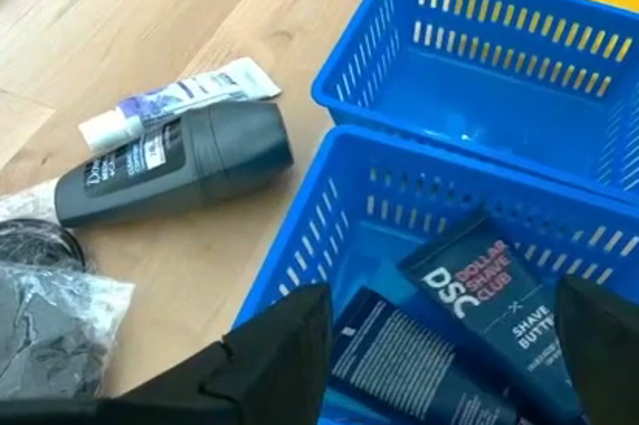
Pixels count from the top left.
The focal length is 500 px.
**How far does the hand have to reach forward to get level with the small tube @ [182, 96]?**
around 6.7 in

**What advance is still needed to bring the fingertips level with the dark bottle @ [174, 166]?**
around 4.4 in

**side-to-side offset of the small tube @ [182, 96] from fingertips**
4.8 in left

